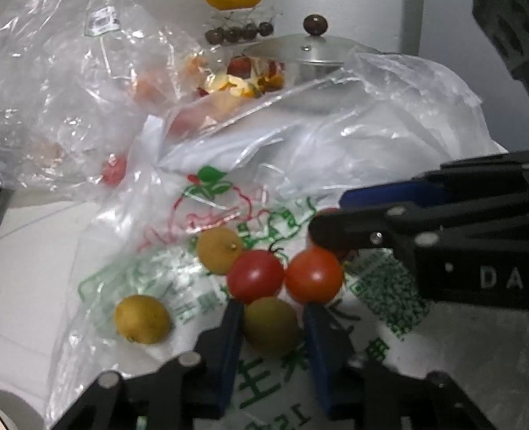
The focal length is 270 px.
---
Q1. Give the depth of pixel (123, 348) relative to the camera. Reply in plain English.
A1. Maybe 11 centimeters.

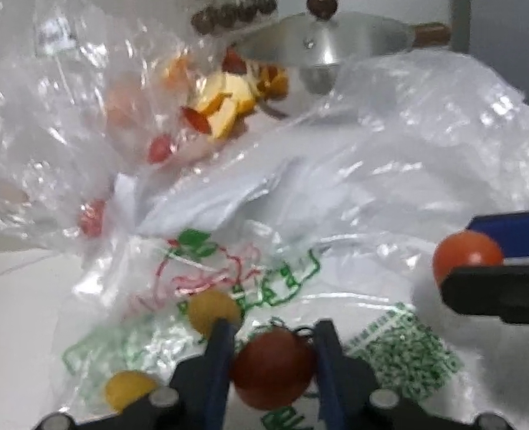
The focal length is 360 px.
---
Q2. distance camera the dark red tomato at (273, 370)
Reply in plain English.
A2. The camera is 10 centimeters from the dark red tomato at (273, 370).

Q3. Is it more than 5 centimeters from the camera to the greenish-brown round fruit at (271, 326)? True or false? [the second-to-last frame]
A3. true

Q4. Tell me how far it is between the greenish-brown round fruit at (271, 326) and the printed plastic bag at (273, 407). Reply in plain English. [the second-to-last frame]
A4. About 4 centimeters.

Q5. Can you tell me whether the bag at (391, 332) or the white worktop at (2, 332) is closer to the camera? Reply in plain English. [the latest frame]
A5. Should be the bag.

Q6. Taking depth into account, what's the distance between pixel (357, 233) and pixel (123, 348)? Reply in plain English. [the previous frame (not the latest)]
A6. Estimated: 12 centimeters.

